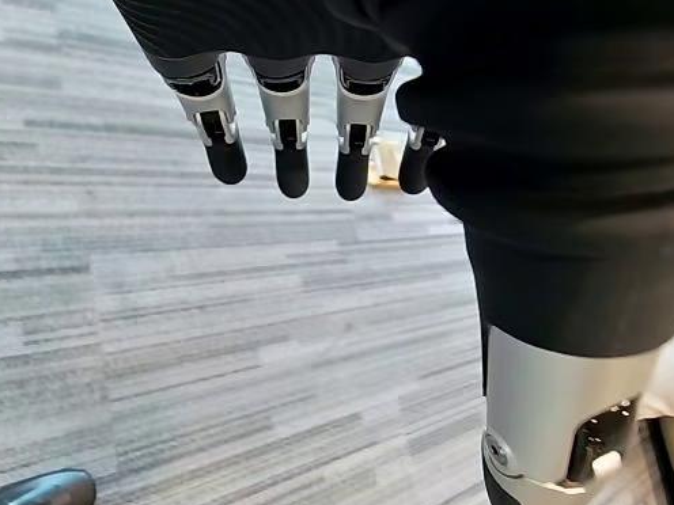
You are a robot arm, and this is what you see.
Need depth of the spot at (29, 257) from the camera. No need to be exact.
Around 0.53 m.
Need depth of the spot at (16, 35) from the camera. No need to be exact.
Around 0.60 m.
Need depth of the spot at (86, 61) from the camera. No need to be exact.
Around 0.63 m.
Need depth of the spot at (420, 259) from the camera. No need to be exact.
Around 0.90 m.
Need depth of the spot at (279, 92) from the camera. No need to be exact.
Around 0.15 m.
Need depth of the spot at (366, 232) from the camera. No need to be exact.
Around 0.83 m.
